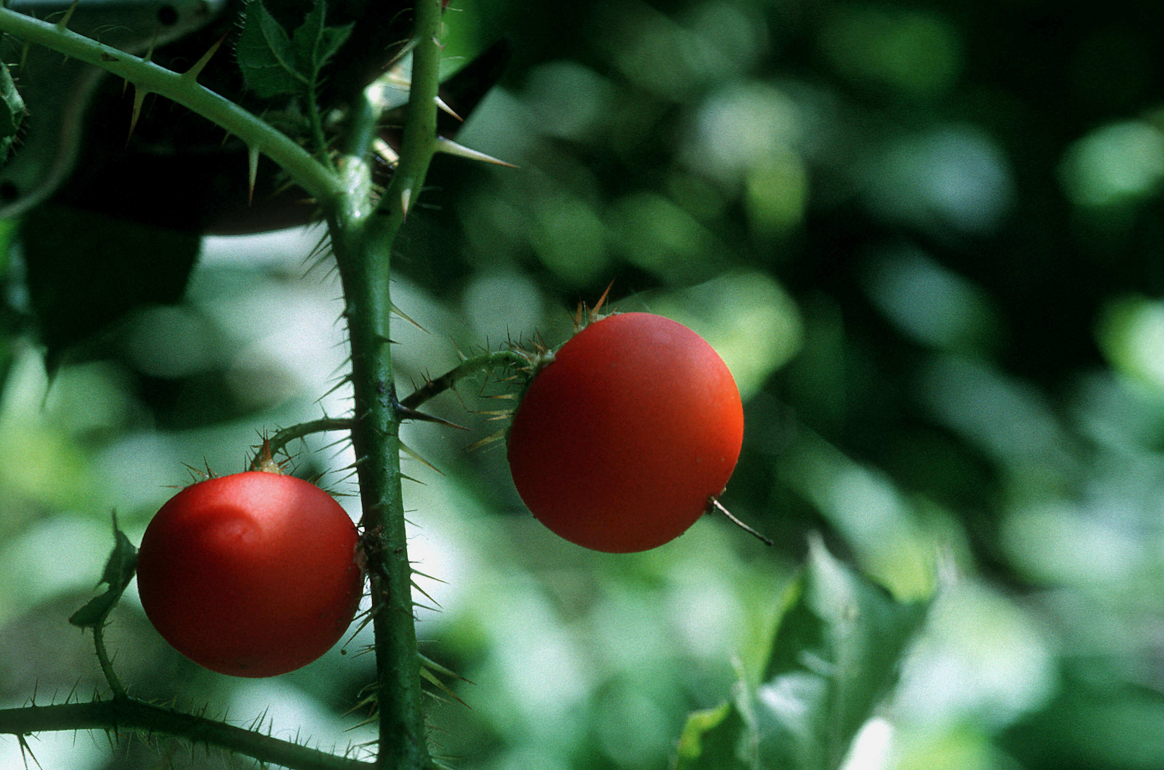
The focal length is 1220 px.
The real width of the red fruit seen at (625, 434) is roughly 1.0 inches.
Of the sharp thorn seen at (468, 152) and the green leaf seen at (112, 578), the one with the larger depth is the sharp thorn.
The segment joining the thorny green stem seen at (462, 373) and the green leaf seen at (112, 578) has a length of 1.6 inches.
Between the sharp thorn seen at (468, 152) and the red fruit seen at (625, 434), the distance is 1.8 inches.
